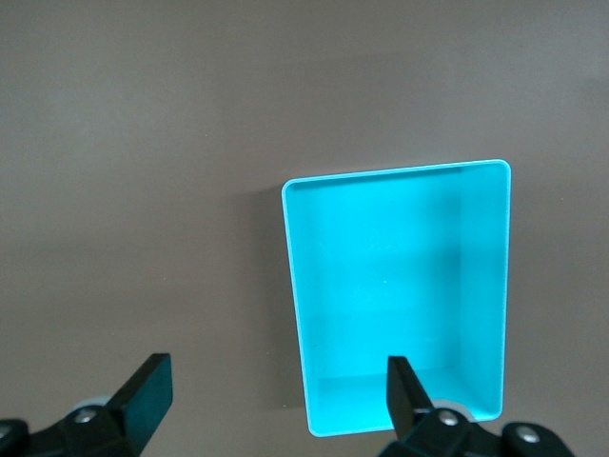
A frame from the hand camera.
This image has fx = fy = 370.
**Question:** How far does the turquoise plastic bin at 398,251 lie from the point of view of this shot?
**Answer:** Around 504 mm.

**Question:** Find the left/right offset of the turquoise plastic bin at 398,251 relative to the tips of the gripper.
**Answer:** 139 mm to the right.

